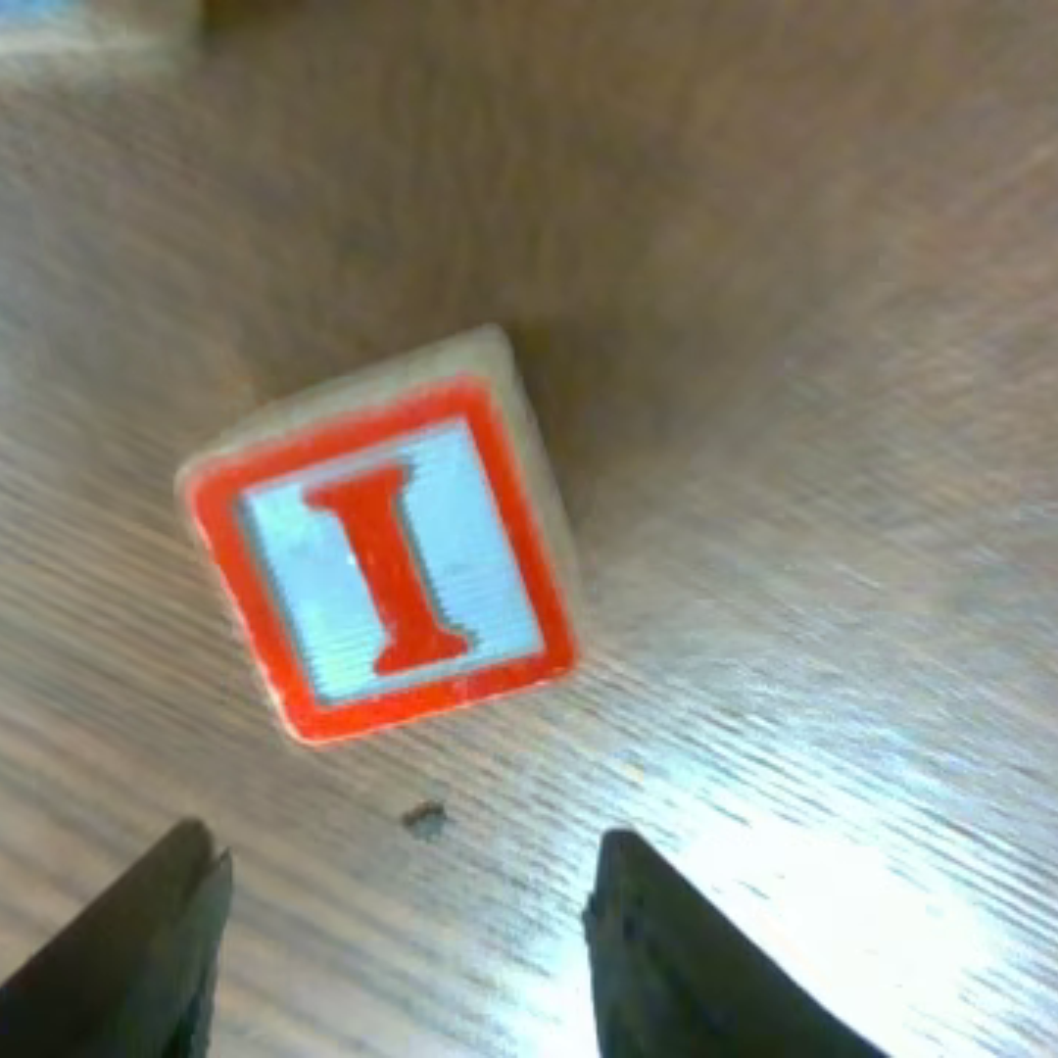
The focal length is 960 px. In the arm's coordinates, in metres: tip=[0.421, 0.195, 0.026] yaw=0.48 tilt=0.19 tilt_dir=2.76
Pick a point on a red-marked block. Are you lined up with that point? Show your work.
Red-marked block: at (371, 501)
Spot straight below the gripper: (430, 725)
Offset right in the image: about -0.003 m
Offset up in the image: about 0.039 m
Image right, in the arm's axes = (cos(yaw), sin(yaw)) = (cos(0.48), sin(0.48)) = (0.887, 0.462)
Image up, in the arm's axes = (-sin(yaw), cos(yaw)) = (-0.462, 0.887)
Move = offset right * image right + offset up * image up = -0.003 * (0.887, 0.462) + 0.039 * (-0.462, 0.887) = (-0.021, 0.033) m
Target = tip + move = (0.421, 0.195) + (-0.021, 0.033) = (0.400, 0.228) m
Distance to move = sqrt((-0.021)^2 + 0.033^2) = 0.039 m
Lined up (within 0.02 m)? 0.039 >= 0.02, so no
